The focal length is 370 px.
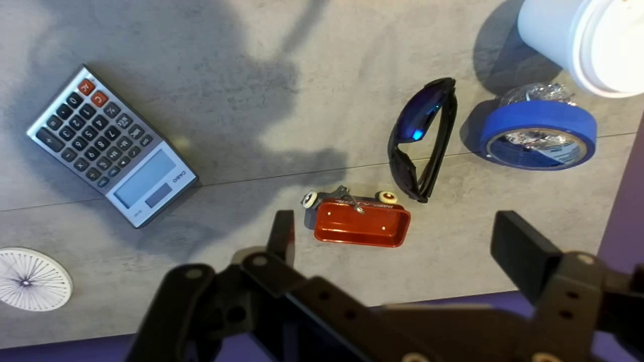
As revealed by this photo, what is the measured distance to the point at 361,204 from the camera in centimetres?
39.0

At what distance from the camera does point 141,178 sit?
0.384 m

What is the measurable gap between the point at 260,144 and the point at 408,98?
15.9 cm

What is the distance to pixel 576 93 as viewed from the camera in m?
0.371

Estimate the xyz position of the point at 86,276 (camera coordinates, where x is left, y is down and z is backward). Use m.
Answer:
(0.306, 0.120, -0.474)

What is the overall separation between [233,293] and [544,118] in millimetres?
298

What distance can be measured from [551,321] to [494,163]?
360 mm

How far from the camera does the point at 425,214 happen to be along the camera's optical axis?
1.451ft

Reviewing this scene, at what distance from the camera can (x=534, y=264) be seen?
12.9 centimetres

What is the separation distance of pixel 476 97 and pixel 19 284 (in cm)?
58.6

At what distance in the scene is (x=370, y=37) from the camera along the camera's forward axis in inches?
13.35

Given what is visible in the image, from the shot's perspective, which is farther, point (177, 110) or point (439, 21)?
point (177, 110)

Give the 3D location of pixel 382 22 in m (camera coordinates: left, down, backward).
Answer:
(-0.052, -0.145, -0.333)

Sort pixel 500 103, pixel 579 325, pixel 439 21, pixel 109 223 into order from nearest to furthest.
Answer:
pixel 579 325 → pixel 439 21 → pixel 500 103 → pixel 109 223

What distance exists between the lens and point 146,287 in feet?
1.599

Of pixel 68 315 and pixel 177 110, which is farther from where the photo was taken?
pixel 68 315

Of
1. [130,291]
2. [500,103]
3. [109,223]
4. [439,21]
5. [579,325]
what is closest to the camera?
[579,325]

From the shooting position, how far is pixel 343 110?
374 millimetres

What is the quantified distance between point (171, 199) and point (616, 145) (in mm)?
483

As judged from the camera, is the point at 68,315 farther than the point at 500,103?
Yes

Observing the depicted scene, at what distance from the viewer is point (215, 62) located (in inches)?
13.65

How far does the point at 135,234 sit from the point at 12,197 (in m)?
0.132

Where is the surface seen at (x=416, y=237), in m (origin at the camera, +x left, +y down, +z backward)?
(-0.114, 0.067, -0.459)
